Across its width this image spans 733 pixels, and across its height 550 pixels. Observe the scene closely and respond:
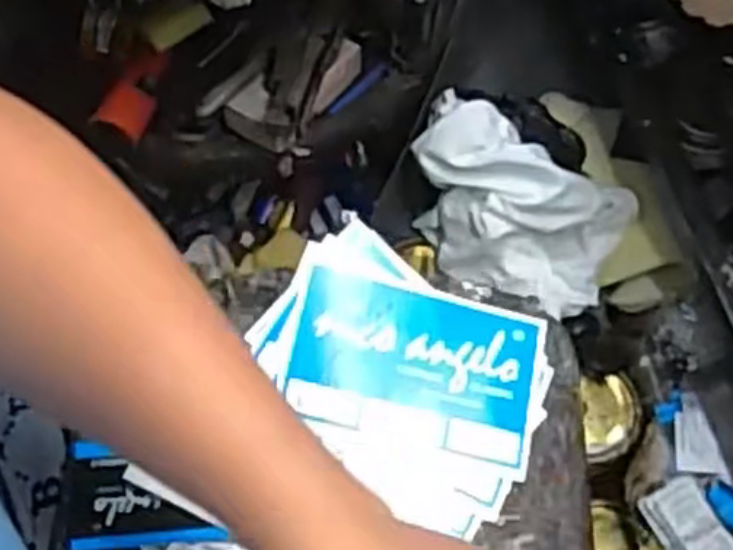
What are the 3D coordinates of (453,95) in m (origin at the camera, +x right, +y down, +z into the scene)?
(0.076, -0.156, 0.872)

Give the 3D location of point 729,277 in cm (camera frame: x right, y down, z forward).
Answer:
(28.3, 0.2, 78.0)

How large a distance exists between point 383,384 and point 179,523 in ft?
0.394

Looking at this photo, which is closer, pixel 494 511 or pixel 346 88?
pixel 494 511

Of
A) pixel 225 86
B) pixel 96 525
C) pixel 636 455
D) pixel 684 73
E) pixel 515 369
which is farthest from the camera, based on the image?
pixel 684 73

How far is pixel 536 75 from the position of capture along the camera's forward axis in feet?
3.487

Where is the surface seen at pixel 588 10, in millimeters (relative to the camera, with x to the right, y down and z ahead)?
(205, -245, 926)

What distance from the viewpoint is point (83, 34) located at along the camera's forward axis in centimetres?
78.3

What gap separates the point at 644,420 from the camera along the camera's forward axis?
89.1 cm

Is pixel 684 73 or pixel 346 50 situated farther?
pixel 684 73

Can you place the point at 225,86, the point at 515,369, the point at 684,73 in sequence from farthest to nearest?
1. the point at 684,73
2. the point at 225,86
3. the point at 515,369

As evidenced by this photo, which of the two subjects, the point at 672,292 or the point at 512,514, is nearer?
the point at 512,514

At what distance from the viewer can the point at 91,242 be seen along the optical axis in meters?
0.348

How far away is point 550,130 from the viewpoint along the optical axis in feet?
3.016

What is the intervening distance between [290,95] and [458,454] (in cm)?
36.9

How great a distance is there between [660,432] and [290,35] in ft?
1.532

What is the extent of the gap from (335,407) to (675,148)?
0.556 m

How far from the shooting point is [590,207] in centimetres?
86.3

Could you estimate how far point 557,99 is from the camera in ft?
3.068

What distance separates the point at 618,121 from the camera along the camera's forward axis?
3.080ft

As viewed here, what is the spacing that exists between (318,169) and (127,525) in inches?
23.55

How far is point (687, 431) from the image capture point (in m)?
0.875

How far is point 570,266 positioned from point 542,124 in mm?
133
